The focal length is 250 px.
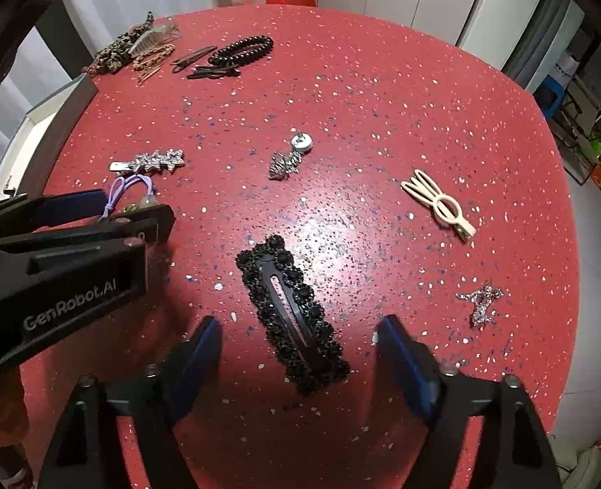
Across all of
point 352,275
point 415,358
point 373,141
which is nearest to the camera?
point 415,358

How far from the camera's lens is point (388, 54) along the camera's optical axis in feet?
0.647

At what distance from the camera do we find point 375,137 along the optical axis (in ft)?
0.510

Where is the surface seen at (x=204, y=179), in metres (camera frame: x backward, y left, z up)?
(-0.145, 0.060, 0.041)

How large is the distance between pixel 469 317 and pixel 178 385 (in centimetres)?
15.1

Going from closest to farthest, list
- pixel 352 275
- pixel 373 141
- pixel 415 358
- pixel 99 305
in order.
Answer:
pixel 99 305
pixel 415 358
pixel 352 275
pixel 373 141

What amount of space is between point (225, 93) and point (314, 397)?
8.69 inches

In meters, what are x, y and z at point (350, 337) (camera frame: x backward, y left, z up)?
(-0.118, -0.025, -0.047)

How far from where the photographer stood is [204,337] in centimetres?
9.2

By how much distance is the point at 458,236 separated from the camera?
13.4 cm

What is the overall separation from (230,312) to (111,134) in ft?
0.656

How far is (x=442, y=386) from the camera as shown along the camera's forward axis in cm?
6.2

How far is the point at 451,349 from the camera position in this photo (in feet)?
0.373

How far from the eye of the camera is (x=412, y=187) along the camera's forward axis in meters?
0.141

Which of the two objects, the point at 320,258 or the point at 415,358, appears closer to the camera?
the point at 415,358

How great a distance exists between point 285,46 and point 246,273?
230 millimetres

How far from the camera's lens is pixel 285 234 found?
13.4 cm

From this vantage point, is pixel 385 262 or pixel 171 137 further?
pixel 171 137

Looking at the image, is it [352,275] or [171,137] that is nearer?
[352,275]

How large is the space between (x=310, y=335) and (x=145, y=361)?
0.316 feet

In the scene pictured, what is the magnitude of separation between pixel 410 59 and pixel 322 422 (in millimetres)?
325

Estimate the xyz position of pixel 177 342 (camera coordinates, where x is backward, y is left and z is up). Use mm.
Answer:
(-116, 67, -52)

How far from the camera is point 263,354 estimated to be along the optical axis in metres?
0.115
